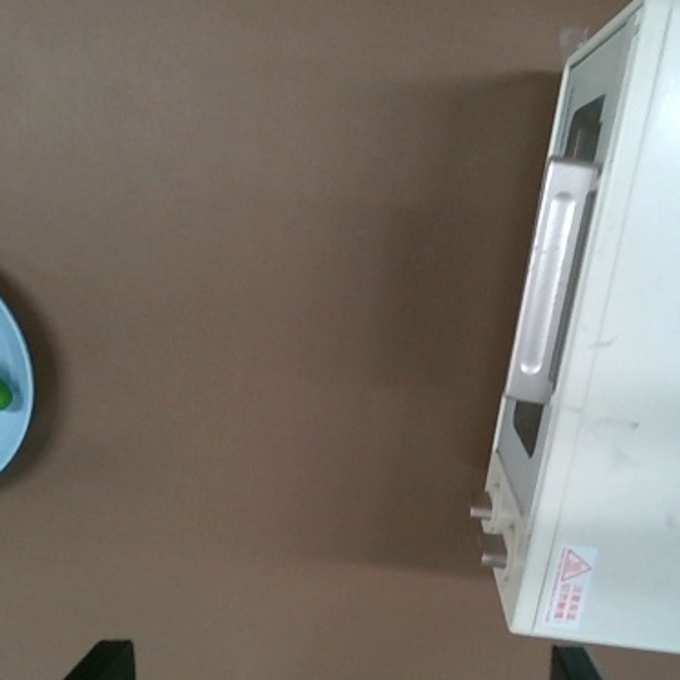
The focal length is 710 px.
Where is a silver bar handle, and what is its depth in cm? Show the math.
Position in the image: (567, 185)
Endpoints: (527, 399), (574, 164)
Apparent size = √((574 − 527)² + (399 − 164)²) = 240 px
Physical size ≈ 12.9 cm
Depth = focal length × physical size ÷ apparent size = 710 × 12.9 ÷ 240 = 38.2 cm
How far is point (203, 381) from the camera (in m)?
0.589
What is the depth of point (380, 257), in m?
0.564
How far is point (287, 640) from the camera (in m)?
0.657
